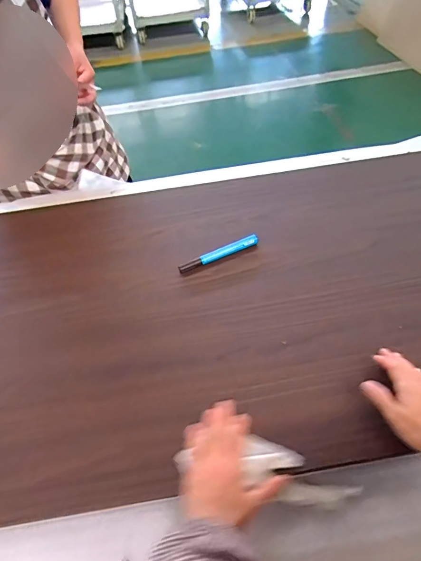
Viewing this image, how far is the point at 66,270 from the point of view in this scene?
0.715 m

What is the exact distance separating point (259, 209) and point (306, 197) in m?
0.109

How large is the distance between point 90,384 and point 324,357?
1.202 ft

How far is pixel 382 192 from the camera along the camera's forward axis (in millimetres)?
796

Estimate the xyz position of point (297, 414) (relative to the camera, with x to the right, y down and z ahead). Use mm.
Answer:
(124, 191, 522)

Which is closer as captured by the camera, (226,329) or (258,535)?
(258,535)

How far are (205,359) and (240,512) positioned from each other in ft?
0.700

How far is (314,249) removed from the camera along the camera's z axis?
0.706 metres

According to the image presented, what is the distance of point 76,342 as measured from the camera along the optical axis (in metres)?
0.610

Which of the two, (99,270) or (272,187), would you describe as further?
(272,187)

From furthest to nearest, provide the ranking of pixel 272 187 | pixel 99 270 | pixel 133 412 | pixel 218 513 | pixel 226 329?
1. pixel 272 187
2. pixel 99 270
3. pixel 226 329
4. pixel 133 412
5. pixel 218 513

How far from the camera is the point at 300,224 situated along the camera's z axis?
0.748 m

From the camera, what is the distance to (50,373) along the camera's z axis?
583mm

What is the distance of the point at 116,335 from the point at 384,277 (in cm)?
47.8

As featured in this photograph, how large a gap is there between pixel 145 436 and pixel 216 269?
315 millimetres

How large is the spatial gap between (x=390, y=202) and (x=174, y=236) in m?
0.462

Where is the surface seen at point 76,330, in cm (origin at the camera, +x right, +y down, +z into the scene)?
(-22.8, 8.6, 62.3)

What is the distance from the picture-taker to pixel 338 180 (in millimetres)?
828

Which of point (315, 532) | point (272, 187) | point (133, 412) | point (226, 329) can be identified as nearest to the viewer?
point (315, 532)

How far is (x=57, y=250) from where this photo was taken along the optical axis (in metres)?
0.733

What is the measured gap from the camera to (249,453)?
486 millimetres

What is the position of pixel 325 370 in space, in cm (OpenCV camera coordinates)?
(17.5, 13.8, 55.5)
